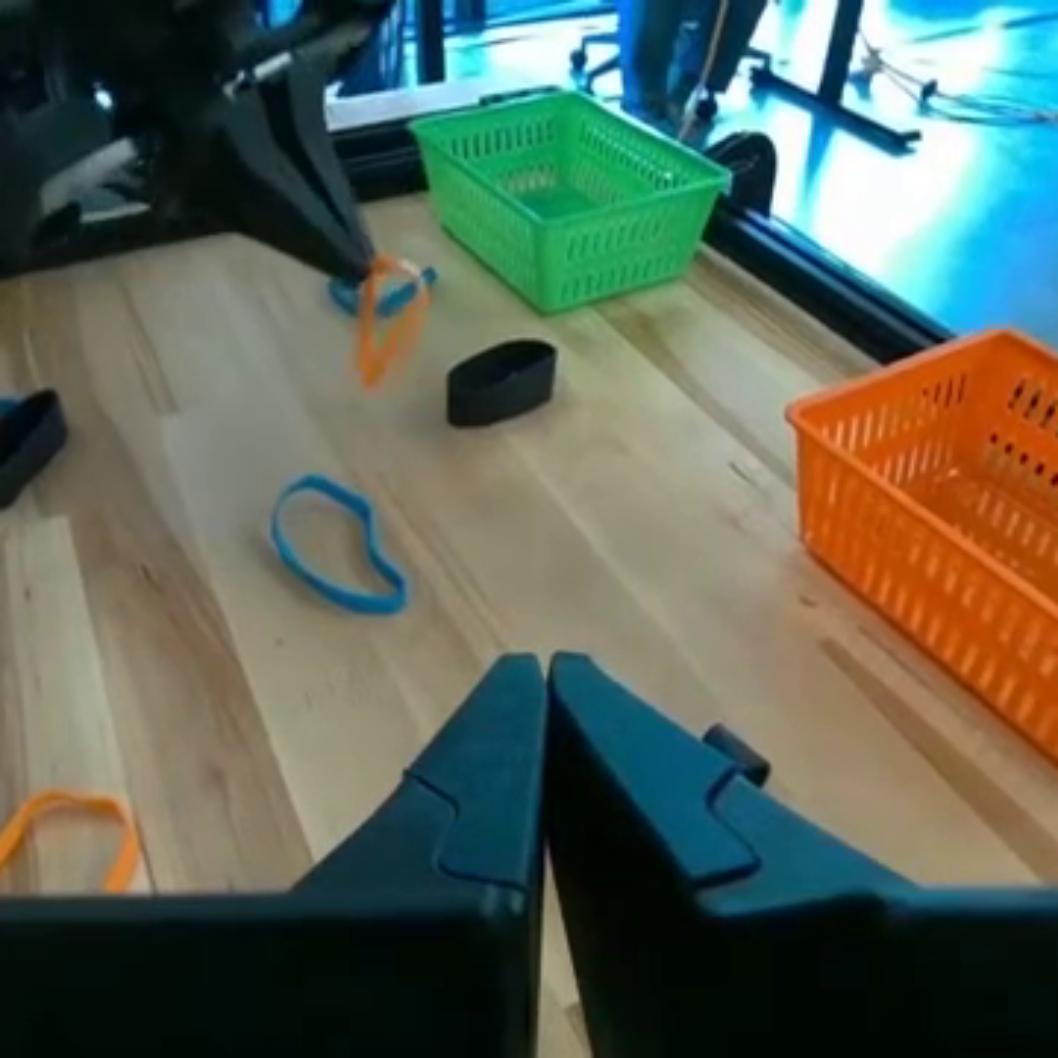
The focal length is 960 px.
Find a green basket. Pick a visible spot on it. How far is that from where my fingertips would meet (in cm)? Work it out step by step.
Where the fingertips would meet: pixel (554, 693), depth ≈ 10.9 cm
Green basket: pixel (539, 145), depth ≈ 57.0 cm
Forward = object depth - fingertip depth = 57.0 - 10.9 = 46.1 cm
Right of the fingertips ≈ 3.6 cm
Down from the fingertips ≈ -24.9 cm
Distance = √(forward² + right² + down²) = √(46.1² + 3.6² + (-24.9)²) = 52.5 cm
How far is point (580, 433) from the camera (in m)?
0.410
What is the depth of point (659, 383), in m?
0.437
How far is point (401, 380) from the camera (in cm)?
44.3
